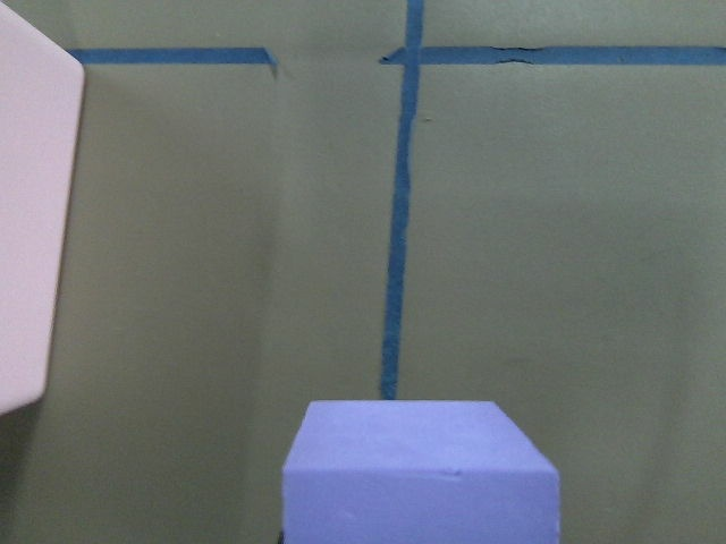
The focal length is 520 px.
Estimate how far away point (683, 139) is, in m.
0.280
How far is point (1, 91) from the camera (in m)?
0.274
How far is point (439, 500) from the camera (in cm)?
9.7
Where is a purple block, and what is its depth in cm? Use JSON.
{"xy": [420, 472], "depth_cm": 9.9}
